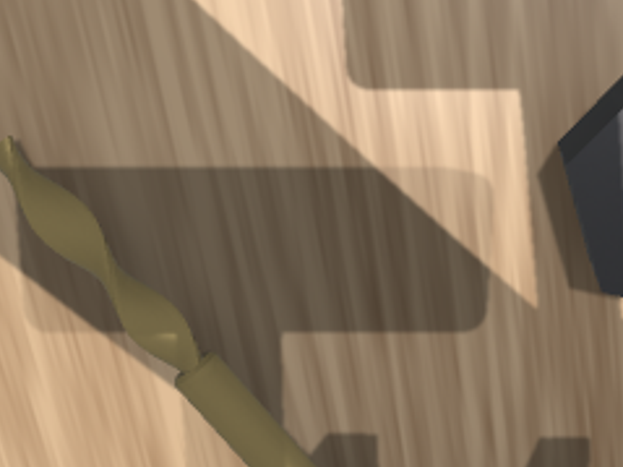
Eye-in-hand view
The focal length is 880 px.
| distance camera to the surface at (402,238) | 6.5 in |
| range to the surface at (48,259) | 7.0 in |
| lens-to-surface at (277,243) distance | 6.6 in |
| the surface at (405,217) range from camera | 6.4 in |
| the surface at (405,217) distance from the surface at (340,283) | 0.7 in |
| the surface at (175,285) distance from lens | 6.9 in |
| the surface at (340,283) camera depth | 6.6 in |
